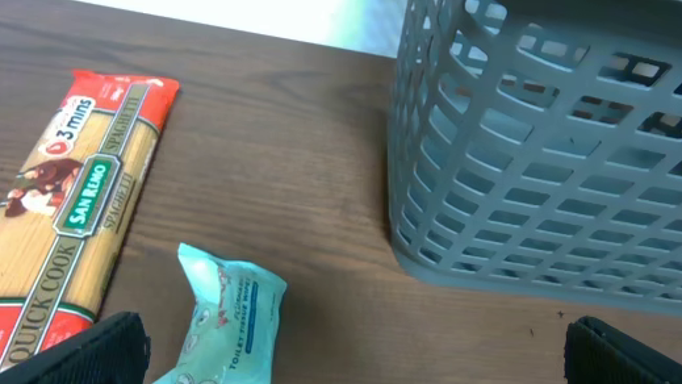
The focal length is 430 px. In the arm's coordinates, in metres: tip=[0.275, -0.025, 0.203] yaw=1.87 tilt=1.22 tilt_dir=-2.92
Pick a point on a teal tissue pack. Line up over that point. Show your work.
Teal tissue pack: pixel (217, 338)
Spot straight below the gripper: below the image
Gap right in the image ≈ -0.047 m
Gap up in the image ≈ 0.065 m
Image right, in the arm's axes = (cos(yaw), sin(yaw)) = (cos(1.87), sin(1.87)) = (-0.295, 0.956)
Image up, in the arm's axes = (-sin(yaw), cos(yaw)) = (-0.956, -0.295)
Move = gap right · image right + gap up · image up = -0.047 · (-0.295, 0.956) + 0.065 · (-0.956, -0.295) = (-0.048, -0.064) m
Goal = tip + move = (0.275, -0.025) + (-0.048, -0.064) = (0.227, -0.089) m
Length of the move = √((-0.048)² + (-0.064)²) = 0.080 m
Lined up already (within 0.02 m)? 0.080 ≥ 0.02, so no
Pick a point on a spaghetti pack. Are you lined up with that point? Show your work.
Spaghetti pack: pixel (59, 218)
Spot straight below the gripper: below the image
Gap right in the image ≈ -0.174 m
Gap up in the image ≈ 0.145 m
Image right, in the arm's axes = (cos(yaw), sin(yaw)) = (cos(1.87), sin(1.87)) = (-0.295, 0.956)
Image up, in the arm's axes = (-sin(yaw), cos(yaw)) = (-0.956, -0.295)
Move = gap right · image right + gap up · image up = -0.174 · (-0.295, 0.956) + 0.145 · (-0.956, -0.295) = (-0.087, -0.209) m
Goal = tip + move = (0.275, -0.025) + (-0.087, -0.209) = (0.188, -0.234) m
Length of the move = √((-0.087)² + (-0.209)²) = 0.226 m
Lined up (within 0.02 m)? 0.226 ≥ 0.02, so no
